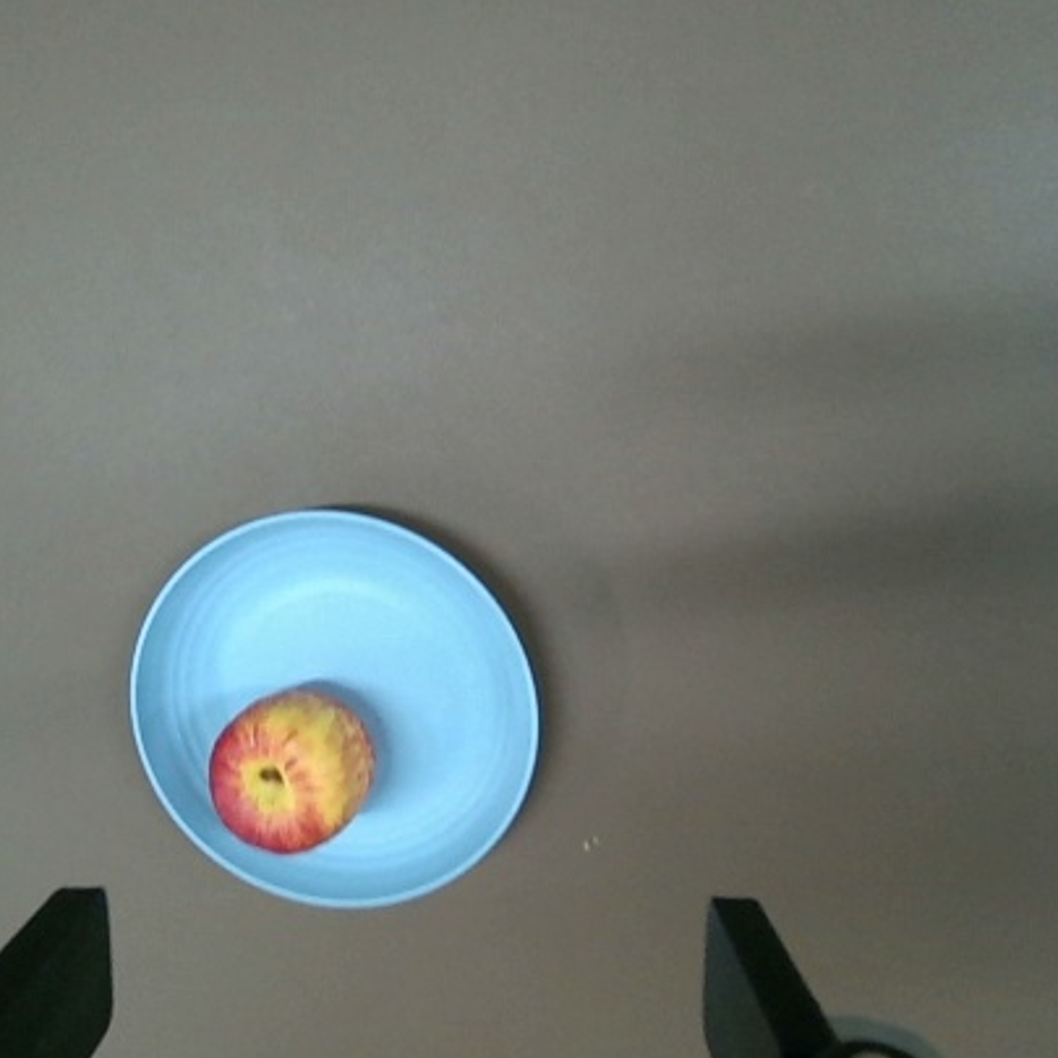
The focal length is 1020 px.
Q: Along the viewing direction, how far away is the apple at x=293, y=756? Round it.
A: It's roughly 45 cm from the lens.
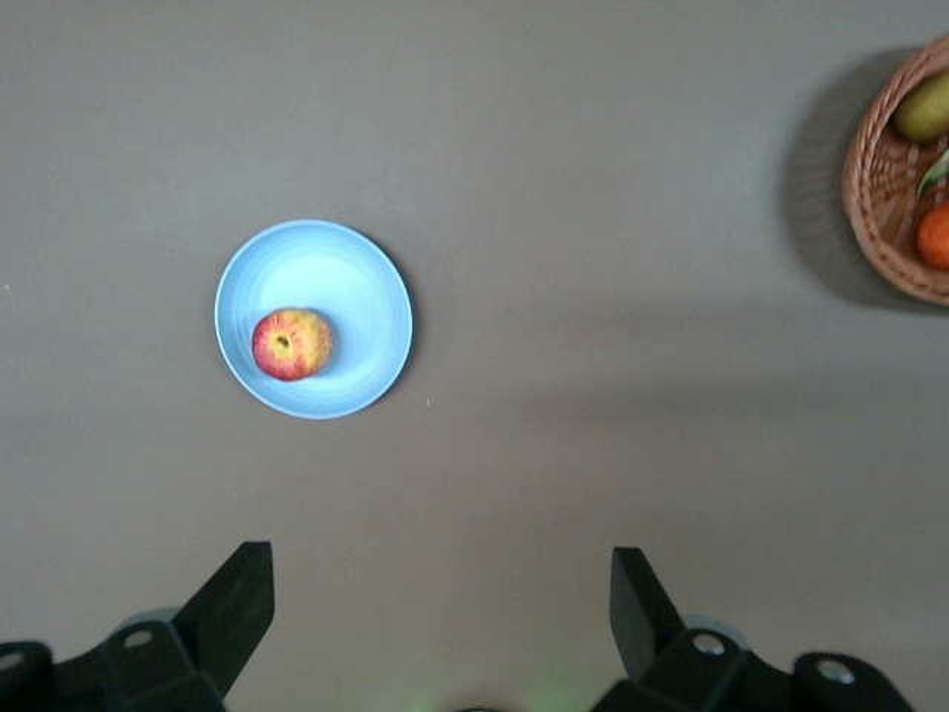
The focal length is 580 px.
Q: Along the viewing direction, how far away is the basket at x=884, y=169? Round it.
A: It's roughly 54 cm from the lens.
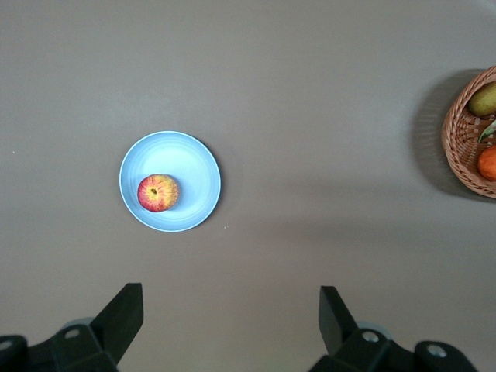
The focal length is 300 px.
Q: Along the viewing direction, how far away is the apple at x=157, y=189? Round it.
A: It's roughly 55 cm from the lens.
